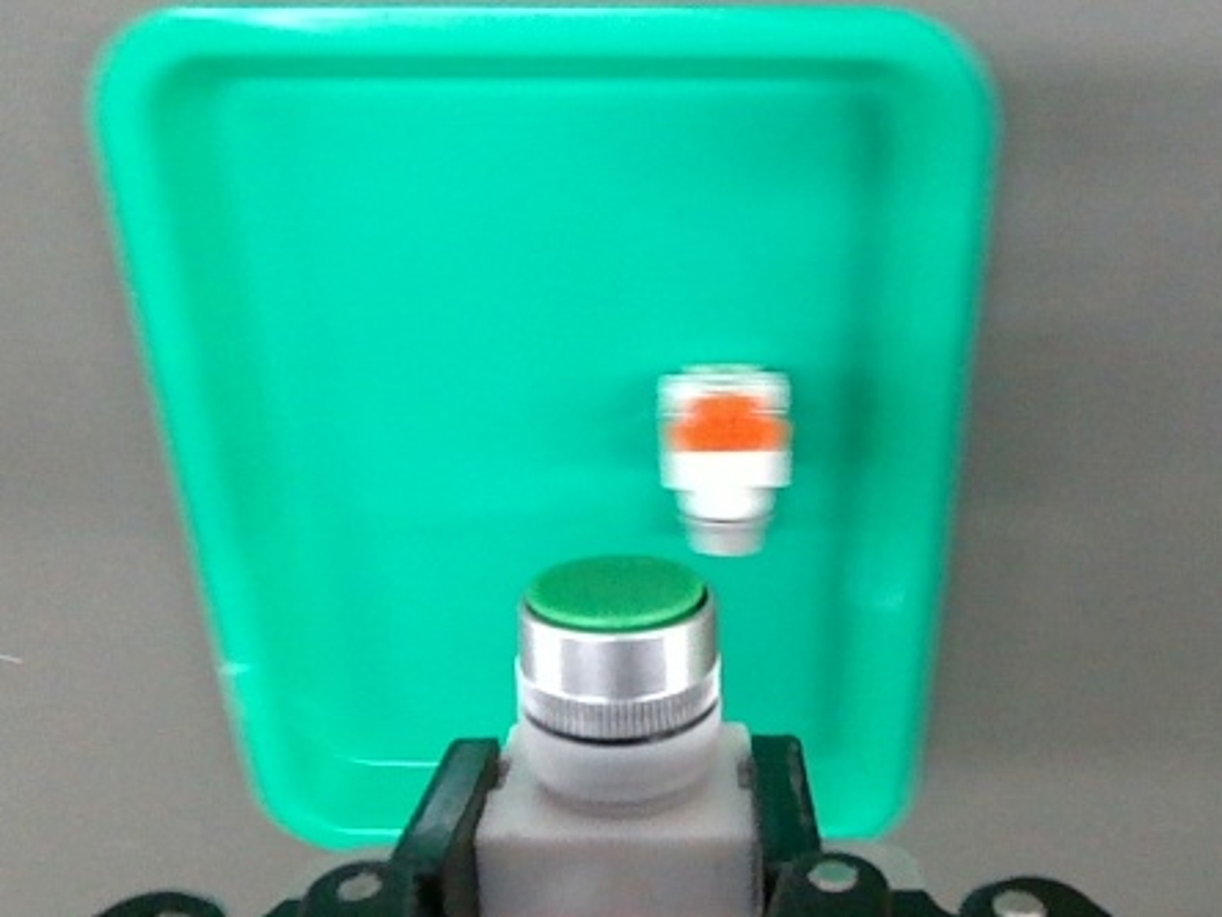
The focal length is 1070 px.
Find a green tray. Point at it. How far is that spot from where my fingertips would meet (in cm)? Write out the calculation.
Where the fingertips would meet: pixel (626, 844), depth ≈ 16.4 cm
Green tray: pixel (430, 238), depth ≈ 35.3 cm
Ahead = object depth − fingertip depth = 35.3 − 16.4 = 18.9 cm
Right of the fingertips ≈ -7.7 cm
Down from the fingertips ≈ -12.9 cm
Total distance = √(ahead² + right² + down²) = √(18.9² + (-7.7)² + (-12.9)²) = 24.1 cm
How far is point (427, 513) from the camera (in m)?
0.40
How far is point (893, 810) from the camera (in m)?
0.43
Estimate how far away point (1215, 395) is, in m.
0.38
